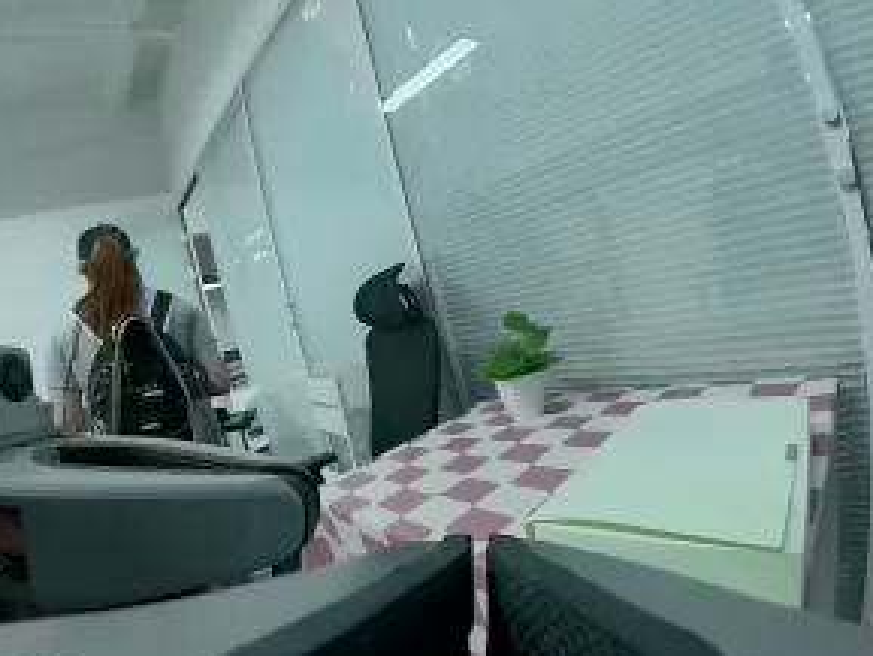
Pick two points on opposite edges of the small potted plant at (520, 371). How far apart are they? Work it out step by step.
Real span ≈ 18.5 cm
Opposite edges: (505, 408), (539, 327)
Span in pixels = √((539 - 505)² + (408 - 327)²) = 88 px
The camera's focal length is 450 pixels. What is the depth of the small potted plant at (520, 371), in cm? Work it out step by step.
Depth = focal length · real span / span in pixels = 450 · 18.5 / 88 = 94.6 cm
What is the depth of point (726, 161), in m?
0.754
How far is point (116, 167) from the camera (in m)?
3.248
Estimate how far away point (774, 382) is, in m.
0.732
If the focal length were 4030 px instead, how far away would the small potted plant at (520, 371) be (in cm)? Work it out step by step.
Depth = focal length · real span / span in pixels = 4030 · 18.5 / 88 = 847.2 cm
